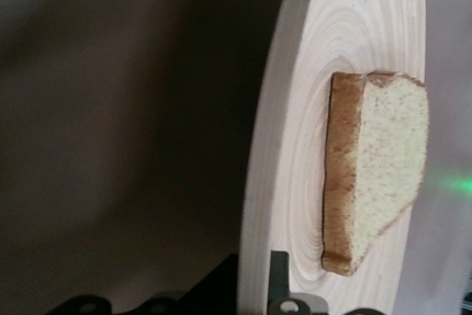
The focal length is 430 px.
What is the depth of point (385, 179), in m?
0.26
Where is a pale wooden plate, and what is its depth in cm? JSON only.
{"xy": [352, 11], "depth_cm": 21.9}
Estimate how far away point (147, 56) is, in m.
0.17
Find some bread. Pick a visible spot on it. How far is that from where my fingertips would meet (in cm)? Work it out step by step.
Where the fingertips would meet: at (252, 291), depth ≈ 16.4 cm
Bread: at (379, 110), depth ≈ 22.9 cm
Forward = object depth - fingertip depth = 22.9 - 16.4 = 6.5 cm
Right of the fingertips ≈ 6.4 cm
Down from the fingertips ≈ -7.3 cm
Total distance = sqrt(forward^2 + right^2 + down^2) = sqrt(6.5^2 + 6.4^2 + (-7.3)^2) = 11.7 cm
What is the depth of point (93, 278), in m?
0.16
